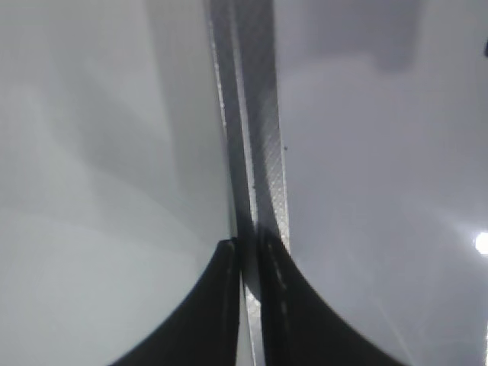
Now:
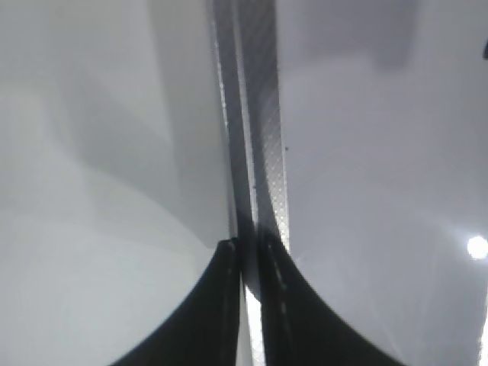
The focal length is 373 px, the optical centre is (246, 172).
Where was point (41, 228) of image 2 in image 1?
[54, 225]
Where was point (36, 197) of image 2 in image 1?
[49, 195]
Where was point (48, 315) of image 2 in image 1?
[60, 311]
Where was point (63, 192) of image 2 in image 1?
[75, 190]
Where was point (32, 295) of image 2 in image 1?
[45, 292]
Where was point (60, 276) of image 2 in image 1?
[72, 273]
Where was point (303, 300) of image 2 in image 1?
on the gripper
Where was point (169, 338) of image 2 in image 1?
on the gripper
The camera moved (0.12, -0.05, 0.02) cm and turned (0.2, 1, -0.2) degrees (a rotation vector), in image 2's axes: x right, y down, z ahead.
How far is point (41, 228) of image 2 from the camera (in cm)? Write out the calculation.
In image 1: (54, 225)
Lens distortion: small
Corrected for the turn = (54, 225) rotated by (-0.2, -1, 0.2) degrees = (45, 226)
Shift in x = 45 − 41 = 4 px, too small to triangulate
Depth by eye ≈ 13.4 cm
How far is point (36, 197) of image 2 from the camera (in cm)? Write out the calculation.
In image 1: (49, 195)
Lens distortion: small
Corrected for the turn = (49, 195) rotated by (-0.2, -1, 0.2) degrees = (40, 196)
Shift in x = 40 − 36 = 4 px, too small to triangulate
Depth by eye ≈ 12.9 cm
